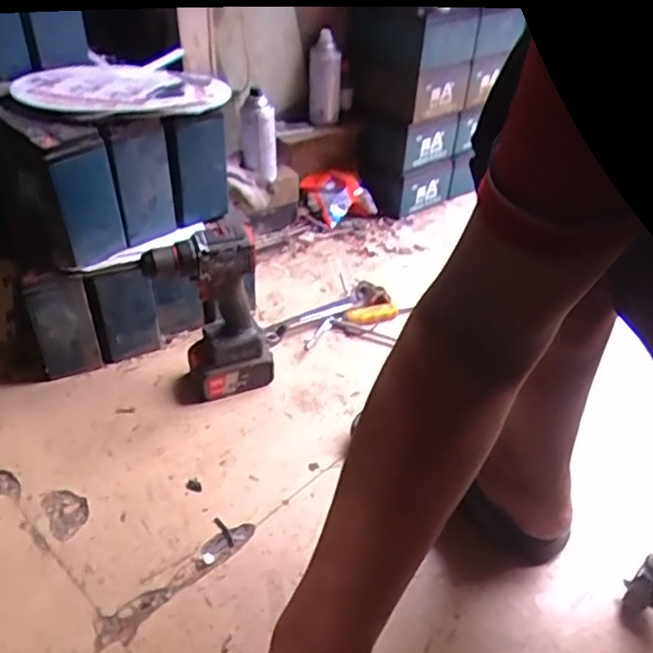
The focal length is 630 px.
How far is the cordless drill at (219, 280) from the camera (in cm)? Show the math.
Edges: (194, 233), (257, 388)
Actual size ≈ 22.5 cm
Size in the image = √((257 − 194)² + (388 − 233)²) = 167 px
Distance from the camera = focal length × actual size ÷ size in the image = 630 × 22.5 ÷ 167 = 84.9 cm
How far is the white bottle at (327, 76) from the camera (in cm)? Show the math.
Edges: (325, 27), (324, 125)
Actual size ≈ 19.7 cm
Size in the image = √((325 − 324)² + (125 − 27)²) = 98 px
Distance from the camera = focal length × actual size ÷ size in the image = 630 × 19.7 ÷ 98 = 126.6 cm
